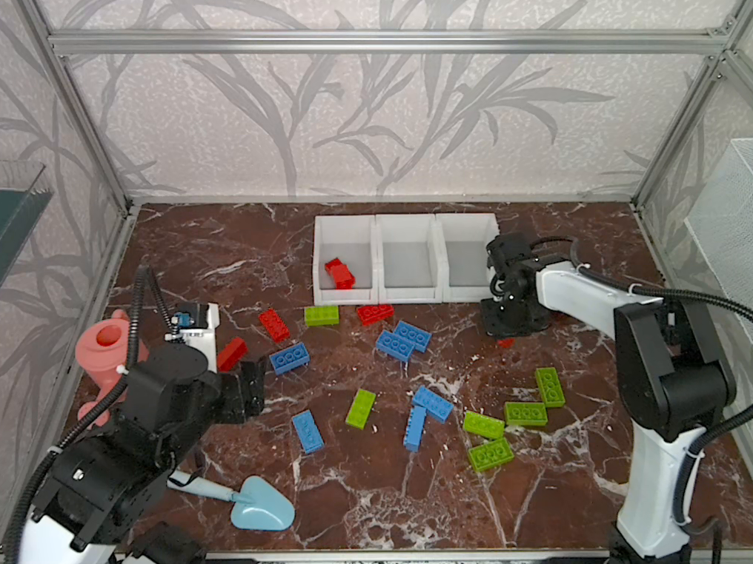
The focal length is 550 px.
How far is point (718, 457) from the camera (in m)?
0.871
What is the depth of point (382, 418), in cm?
90.9
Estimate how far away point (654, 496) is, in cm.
60.1
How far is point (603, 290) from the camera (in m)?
0.634
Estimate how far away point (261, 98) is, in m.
1.072
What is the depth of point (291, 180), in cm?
123.6
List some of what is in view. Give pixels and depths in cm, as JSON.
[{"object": "red lego below bins", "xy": [371, 314], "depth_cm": 102.1}, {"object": "green lego right flat", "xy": [516, 411], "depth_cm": 89.6}, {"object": "red lego", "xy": [279, 330], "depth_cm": 99.8}, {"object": "green lego upright", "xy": [553, 396], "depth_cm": 91.6}, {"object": "blue lego", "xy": [305, 426], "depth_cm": 89.8}, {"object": "green lego", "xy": [357, 415], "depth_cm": 90.8}]
